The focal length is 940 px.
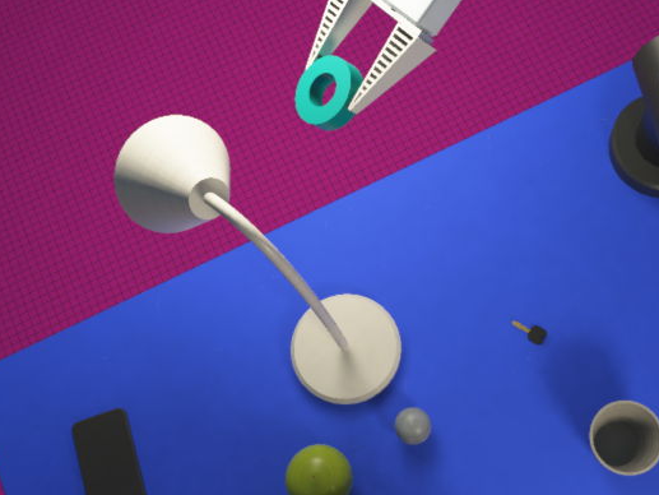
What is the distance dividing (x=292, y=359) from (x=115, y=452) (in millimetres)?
237

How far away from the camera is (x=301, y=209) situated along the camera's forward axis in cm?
188.4

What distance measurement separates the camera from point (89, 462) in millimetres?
1141

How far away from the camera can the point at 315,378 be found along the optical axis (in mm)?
1124

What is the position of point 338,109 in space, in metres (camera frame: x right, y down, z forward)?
(0.008, -0.121, 0.825)

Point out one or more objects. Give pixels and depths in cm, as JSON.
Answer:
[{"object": "ball", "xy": [412, 425], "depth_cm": 106.7}, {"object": "phone", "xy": [111, 472], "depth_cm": 113.3}]

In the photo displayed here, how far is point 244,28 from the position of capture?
2024mm

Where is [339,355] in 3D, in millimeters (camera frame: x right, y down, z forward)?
(12, 129, 1128)

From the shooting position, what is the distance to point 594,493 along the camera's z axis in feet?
3.473

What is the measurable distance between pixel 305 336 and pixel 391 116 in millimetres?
878

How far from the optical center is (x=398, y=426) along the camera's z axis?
107.6 centimetres

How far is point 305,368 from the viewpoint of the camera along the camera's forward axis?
3.703 feet

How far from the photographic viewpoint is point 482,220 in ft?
3.846
